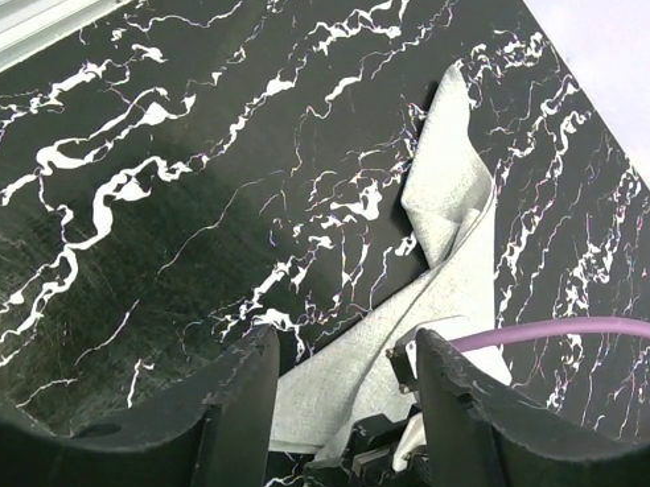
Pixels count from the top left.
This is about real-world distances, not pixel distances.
| Euclidean the spot at <292, 284>–the spot at <332, 106> | 170mm |
| depth to the spot at <332, 106> | 467mm |
| depth at the spot at <361, 225> | 451mm |
| the spot at <97, 201> depth from viewpoint | 349mm |
| lens-to-spot at <143, 382> distance | 334mm |
